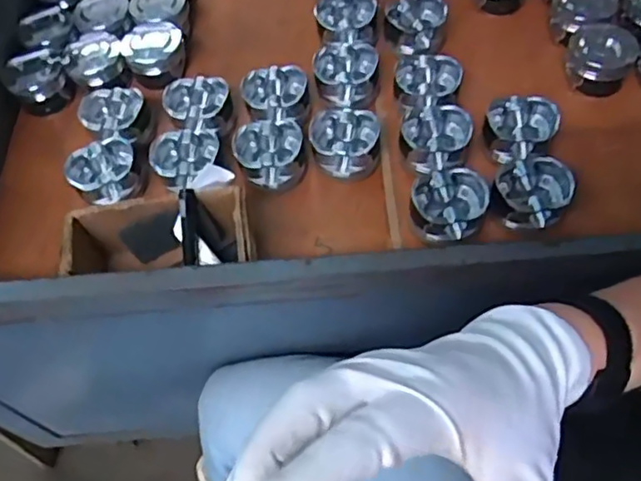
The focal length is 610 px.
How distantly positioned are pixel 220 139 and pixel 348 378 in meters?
0.573

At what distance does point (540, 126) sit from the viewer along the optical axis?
0.764 m

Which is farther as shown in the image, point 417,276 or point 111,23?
point 111,23

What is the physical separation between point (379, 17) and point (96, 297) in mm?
581

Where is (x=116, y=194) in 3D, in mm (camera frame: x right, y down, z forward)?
(-251, -57, 753)

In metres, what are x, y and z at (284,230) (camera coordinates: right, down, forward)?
(-0.043, -0.012, 0.736)

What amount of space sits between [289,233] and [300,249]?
2.6cm

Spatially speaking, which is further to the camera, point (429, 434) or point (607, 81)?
point (607, 81)

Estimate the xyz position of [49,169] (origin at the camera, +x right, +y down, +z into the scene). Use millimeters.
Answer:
(-360, -95, 815)

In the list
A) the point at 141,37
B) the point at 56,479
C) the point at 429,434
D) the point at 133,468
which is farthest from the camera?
the point at 56,479

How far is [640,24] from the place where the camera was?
0.826 m

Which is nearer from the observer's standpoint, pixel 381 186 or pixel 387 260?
pixel 387 260

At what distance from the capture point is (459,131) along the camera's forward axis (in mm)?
761

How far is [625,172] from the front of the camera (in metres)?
0.723

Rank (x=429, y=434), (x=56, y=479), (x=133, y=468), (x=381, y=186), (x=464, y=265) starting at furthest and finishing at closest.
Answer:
(x=56, y=479) → (x=133, y=468) → (x=381, y=186) → (x=464, y=265) → (x=429, y=434)

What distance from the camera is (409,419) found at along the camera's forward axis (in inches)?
8.82

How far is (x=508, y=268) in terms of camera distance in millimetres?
467

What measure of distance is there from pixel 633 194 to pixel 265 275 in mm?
470

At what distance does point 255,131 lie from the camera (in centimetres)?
75.7

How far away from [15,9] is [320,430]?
0.909 m

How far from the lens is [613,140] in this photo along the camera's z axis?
0.752 m

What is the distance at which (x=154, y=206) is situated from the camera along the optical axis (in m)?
0.666

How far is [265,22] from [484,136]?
38.5cm
